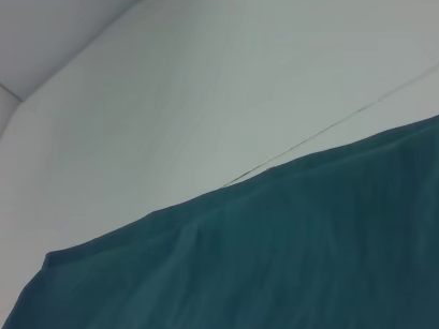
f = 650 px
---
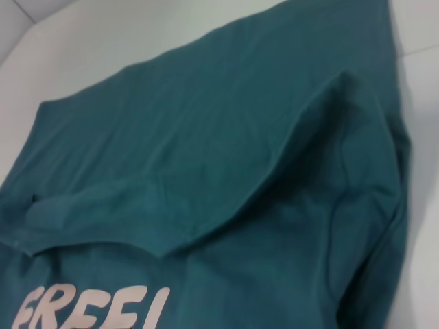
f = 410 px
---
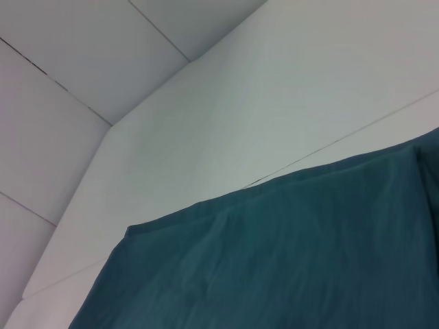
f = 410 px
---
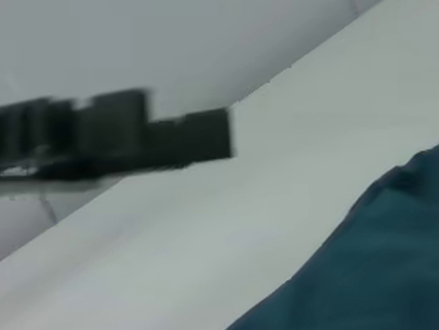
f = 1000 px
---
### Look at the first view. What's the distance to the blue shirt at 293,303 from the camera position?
Roughly 0.395 m.

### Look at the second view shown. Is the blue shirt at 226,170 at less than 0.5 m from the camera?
Yes.

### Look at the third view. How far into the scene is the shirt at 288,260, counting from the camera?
Roughly 0.395 m.

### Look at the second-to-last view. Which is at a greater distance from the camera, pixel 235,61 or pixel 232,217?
Pixel 235,61.

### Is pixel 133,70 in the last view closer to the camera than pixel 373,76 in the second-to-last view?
No.

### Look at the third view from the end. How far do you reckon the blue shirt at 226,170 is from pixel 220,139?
Roughly 0.046 m.

